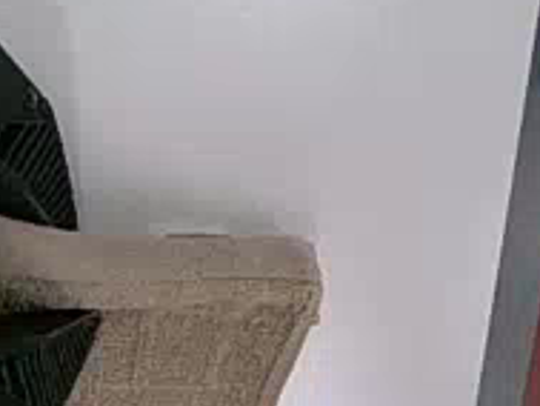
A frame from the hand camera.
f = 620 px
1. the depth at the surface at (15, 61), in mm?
~176 mm
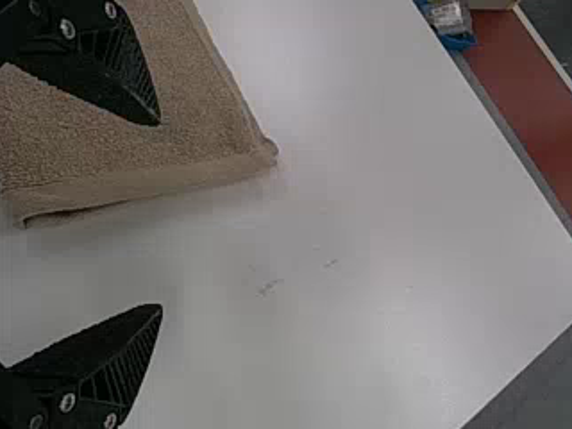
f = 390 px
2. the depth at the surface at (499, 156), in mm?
~390 mm
